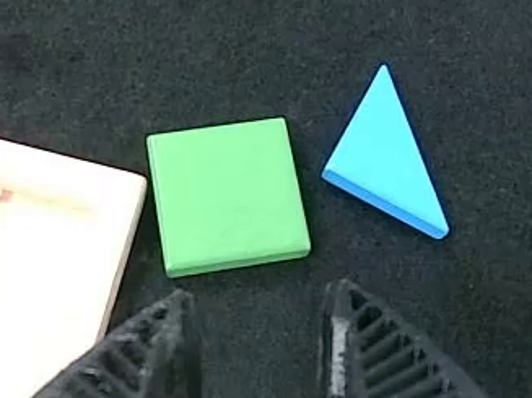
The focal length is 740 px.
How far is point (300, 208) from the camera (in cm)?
18.0
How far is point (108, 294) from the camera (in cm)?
17.7
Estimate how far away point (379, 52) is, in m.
0.205
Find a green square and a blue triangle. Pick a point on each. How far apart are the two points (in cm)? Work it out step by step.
Green square: pixel (228, 203), depth ≈ 17.9 cm
Blue triangle: pixel (376, 164), depth ≈ 18.5 cm
Gap in the image plane ≈ 3.8 cm
Depth gap = 18.5 - 17.9 = 0.6 cm
Distance = sqrt(gap in the image plane^2 + depth gap^2) = sqrt(3.8^2 + 0.6^2) = 3.8 cm
